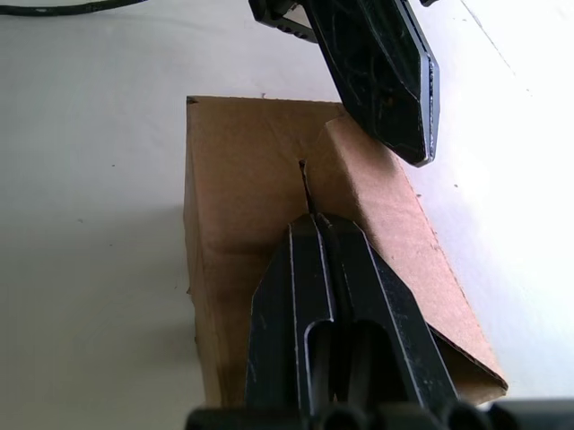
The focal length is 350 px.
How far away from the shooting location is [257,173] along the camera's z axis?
0.348ft

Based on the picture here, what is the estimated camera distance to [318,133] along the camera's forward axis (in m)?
0.12

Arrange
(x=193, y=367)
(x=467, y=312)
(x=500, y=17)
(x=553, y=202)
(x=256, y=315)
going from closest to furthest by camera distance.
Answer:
(x=256, y=315) < (x=467, y=312) < (x=193, y=367) < (x=553, y=202) < (x=500, y=17)

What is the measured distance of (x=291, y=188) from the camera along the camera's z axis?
106mm

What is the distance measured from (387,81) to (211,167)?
5.7cm

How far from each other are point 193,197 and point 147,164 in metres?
0.07

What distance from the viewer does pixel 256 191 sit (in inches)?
4.05

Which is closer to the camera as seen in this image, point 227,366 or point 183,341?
point 227,366

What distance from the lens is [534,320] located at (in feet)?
0.53

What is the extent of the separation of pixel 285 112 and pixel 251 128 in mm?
14

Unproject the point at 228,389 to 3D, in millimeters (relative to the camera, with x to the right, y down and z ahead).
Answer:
(-13, 37, 74)

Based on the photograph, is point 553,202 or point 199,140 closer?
point 199,140

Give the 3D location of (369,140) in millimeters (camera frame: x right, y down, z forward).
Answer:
(25, -25, 113)

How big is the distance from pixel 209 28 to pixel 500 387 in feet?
0.79

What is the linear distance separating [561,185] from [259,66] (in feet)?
0.67

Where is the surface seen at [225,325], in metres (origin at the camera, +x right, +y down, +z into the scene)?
(-0.015, 0.025, 0.081)

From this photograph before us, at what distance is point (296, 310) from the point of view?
6.1 centimetres

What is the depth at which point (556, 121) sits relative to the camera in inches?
10.15

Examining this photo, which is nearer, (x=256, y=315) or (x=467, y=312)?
(x=256, y=315)

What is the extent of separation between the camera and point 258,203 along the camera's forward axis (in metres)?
0.10

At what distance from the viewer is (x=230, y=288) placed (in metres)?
0.09

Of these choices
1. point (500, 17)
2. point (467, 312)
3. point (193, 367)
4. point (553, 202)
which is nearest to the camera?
point (467, 312)

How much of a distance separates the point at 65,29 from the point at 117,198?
12.4cm
